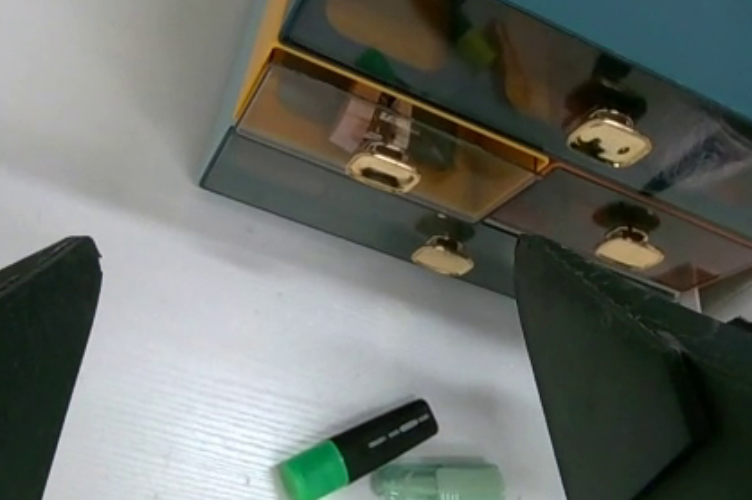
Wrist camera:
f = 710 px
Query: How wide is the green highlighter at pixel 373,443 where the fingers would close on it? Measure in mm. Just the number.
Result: 26
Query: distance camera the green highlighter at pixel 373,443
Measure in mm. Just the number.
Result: 408
